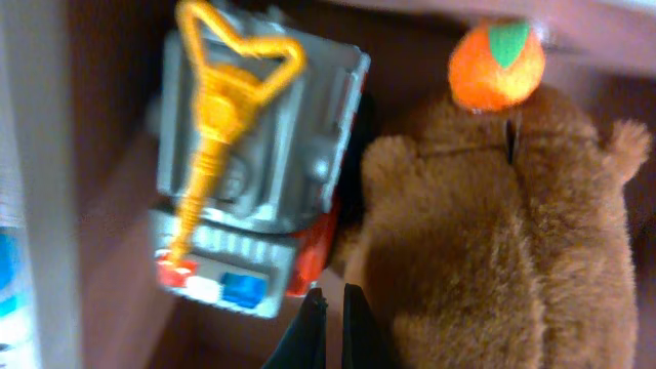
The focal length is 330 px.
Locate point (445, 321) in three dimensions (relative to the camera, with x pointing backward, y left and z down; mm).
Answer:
(-74, -27, 31)

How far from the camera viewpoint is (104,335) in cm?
10.9

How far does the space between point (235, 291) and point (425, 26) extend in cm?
11.1

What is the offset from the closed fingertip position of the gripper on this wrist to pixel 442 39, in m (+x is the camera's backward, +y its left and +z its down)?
(-0.028, -0.044, -0.088)

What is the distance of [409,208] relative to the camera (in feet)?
0.28

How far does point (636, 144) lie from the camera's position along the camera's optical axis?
0.08 metres

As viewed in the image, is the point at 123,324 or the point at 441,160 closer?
the point at 441,160

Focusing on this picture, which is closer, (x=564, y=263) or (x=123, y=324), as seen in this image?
(x=564, y=263)

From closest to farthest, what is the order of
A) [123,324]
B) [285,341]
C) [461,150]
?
[285,341], [461,150], [123,324]

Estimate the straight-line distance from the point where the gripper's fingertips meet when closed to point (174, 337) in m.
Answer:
0.11

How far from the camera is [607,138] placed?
8.4 cm

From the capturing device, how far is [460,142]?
0.09 metres

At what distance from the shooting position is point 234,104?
6.6 centimetres

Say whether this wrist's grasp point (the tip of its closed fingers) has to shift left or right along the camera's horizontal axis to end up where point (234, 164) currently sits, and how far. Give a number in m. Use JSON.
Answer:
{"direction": "left", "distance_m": 0.020}

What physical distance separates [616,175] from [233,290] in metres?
0.10

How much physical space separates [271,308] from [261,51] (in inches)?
2.67

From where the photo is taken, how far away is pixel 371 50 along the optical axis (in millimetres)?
128

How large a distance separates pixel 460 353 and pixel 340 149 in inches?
2.12

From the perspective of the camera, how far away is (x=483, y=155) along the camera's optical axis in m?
0.08

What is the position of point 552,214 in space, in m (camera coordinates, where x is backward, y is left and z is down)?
(-0.073, -0.051, 0.007)

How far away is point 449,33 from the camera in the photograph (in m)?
0.12

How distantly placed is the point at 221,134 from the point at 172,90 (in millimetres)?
16

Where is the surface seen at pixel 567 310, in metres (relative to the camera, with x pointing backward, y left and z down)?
(-0.068, -0.050, 0.026)

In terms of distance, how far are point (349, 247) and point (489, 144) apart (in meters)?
0.06

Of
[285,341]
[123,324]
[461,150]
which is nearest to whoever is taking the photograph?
[285,341]

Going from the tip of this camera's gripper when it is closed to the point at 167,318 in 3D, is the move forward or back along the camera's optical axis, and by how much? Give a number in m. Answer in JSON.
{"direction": "forward", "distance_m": 0.058}

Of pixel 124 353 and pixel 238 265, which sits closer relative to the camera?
pixel 238 265
